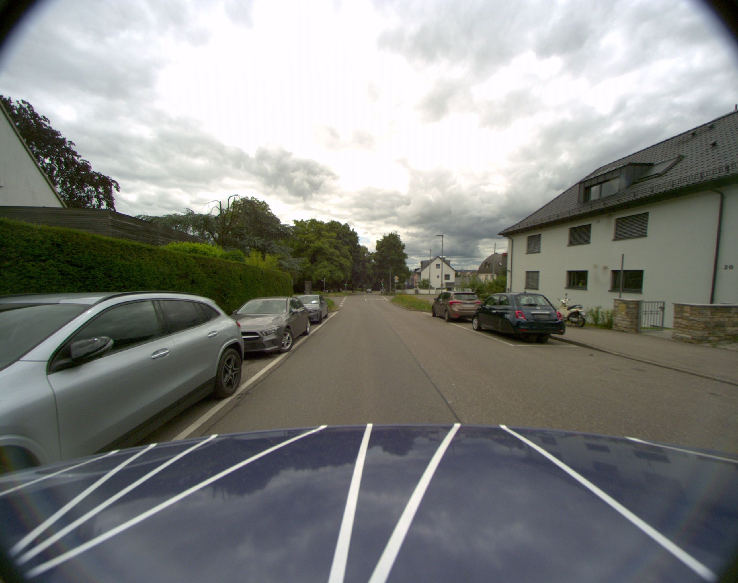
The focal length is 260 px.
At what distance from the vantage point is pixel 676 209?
11334 millimetres

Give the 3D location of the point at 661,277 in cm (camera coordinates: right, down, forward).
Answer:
(1338, -75, 1191)

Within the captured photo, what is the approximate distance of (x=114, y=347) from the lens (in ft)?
9.33

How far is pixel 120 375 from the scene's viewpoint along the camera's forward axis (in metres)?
2.25

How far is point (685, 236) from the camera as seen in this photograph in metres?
11.0

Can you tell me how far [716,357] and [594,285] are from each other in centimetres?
1024

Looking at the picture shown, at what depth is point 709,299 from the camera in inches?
406

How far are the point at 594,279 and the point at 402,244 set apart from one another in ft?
142

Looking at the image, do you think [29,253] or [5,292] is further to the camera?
[29,253]

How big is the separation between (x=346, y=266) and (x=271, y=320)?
4588 cm

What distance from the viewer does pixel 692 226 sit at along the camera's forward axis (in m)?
10.8

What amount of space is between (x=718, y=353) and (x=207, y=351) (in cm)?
1165

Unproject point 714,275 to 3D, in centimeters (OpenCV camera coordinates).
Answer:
(1349, -75, 1015)

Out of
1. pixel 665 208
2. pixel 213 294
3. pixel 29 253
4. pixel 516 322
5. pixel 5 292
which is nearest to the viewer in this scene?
pixel 5 292

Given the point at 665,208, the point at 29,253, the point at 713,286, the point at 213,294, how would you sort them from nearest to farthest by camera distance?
the point at 29,253, the point at 213,294, the point at 713,286, the point at 665,208

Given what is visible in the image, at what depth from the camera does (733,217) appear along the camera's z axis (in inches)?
382

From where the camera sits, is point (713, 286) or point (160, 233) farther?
point (160, 233)

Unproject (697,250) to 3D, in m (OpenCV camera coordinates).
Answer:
(13.48, -1.81, 10.68)

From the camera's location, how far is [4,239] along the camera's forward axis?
3.98 metres

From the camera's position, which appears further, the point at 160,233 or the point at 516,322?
the point at 160,233

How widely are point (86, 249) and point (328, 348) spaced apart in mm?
5639

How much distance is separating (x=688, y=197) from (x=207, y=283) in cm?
1907

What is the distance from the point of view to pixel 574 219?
51.9ft
